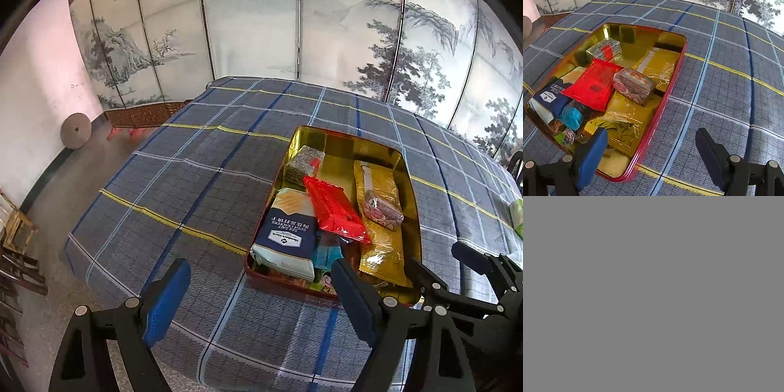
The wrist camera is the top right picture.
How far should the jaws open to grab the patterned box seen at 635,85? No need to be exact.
37 mm
